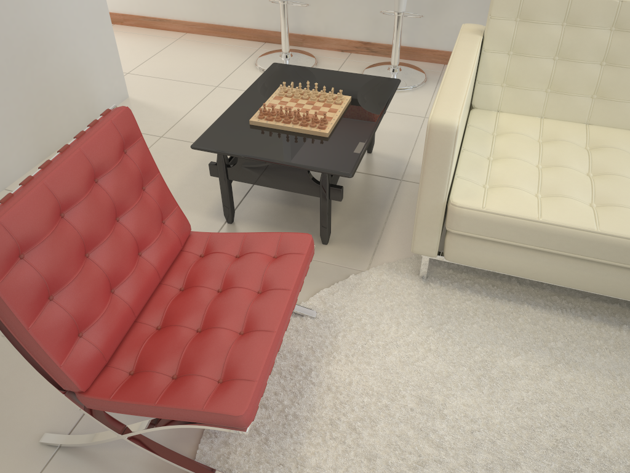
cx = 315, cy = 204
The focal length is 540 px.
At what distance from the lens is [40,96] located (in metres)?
2.84

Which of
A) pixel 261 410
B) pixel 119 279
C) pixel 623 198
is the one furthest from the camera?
pixel 623 198

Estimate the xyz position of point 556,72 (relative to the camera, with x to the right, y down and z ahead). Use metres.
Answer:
(1.01, -0.55, 2.27)

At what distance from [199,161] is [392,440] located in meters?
1.80

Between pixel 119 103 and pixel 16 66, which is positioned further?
pixel 119 103

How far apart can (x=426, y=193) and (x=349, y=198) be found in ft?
2.53

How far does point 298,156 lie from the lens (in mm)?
2173

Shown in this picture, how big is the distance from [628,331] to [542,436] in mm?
603

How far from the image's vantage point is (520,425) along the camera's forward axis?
5.55 ft

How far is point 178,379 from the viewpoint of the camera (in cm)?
144

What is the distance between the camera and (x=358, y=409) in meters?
1.74

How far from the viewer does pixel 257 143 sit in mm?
2258

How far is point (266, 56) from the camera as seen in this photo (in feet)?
13.0

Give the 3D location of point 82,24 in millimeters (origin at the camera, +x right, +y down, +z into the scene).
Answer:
(-1292, -1000, 3029)

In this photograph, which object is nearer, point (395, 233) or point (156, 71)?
point (395, 233)

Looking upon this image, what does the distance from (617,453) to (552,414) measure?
20 cm

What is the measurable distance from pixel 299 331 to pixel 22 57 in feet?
6.41

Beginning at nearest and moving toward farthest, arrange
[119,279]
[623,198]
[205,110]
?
[119,279], [623,198], [205,110]

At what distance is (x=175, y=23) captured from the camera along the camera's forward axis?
14.6ft

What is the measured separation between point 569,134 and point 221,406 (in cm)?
175

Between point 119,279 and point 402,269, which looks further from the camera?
point 402,269

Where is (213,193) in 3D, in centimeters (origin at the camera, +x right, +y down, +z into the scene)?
(-50, -6, 269)

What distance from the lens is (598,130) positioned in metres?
2.26
